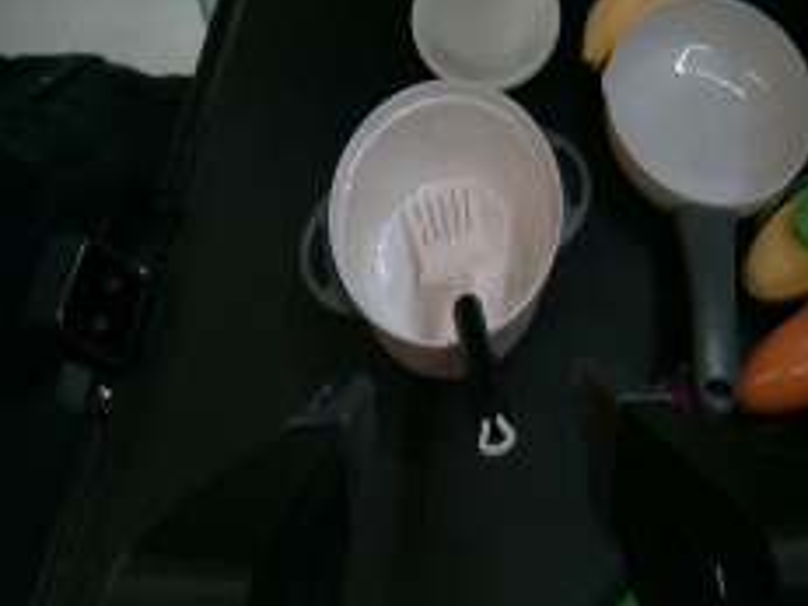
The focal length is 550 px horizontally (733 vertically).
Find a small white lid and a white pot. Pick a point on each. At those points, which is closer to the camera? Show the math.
Small white lid: at (487, 12), depth: about 39.7 cm
White pot: at (397, 162), depth: about 31.3 cm
Depths: 31.3 < 39.7
Answer: white pot
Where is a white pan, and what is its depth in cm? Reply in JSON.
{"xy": [711, 99], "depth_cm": 35.1}
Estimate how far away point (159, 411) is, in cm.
30.9
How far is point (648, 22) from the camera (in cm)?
35.1
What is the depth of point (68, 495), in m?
0.29
